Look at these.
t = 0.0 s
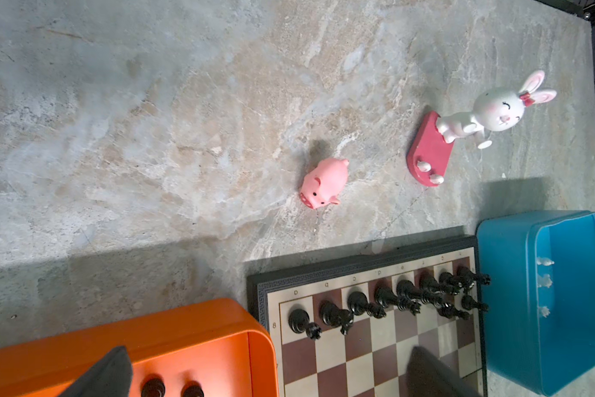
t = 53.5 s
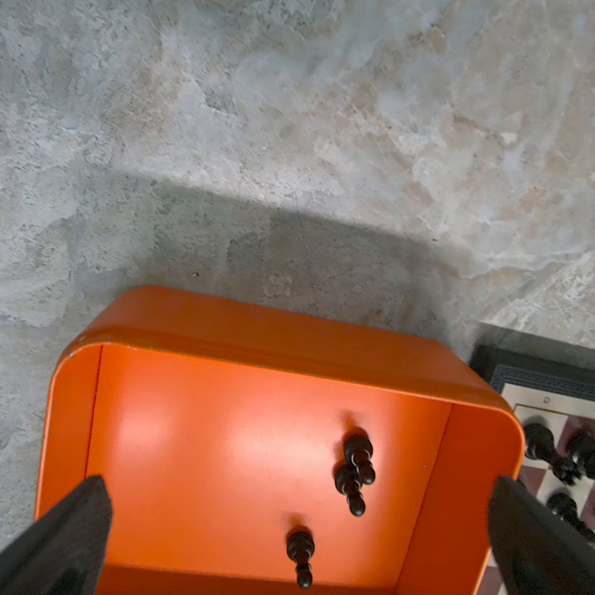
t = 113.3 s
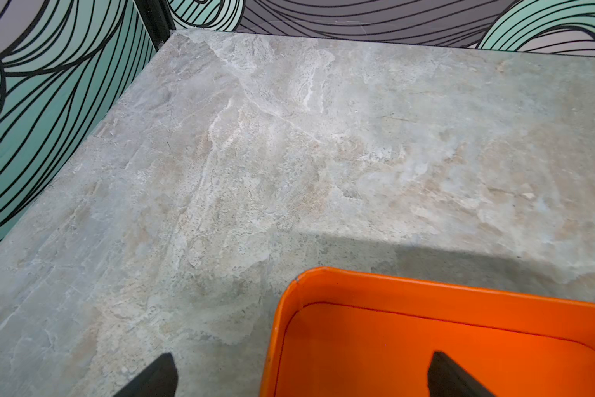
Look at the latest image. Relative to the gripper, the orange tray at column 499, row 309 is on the right.
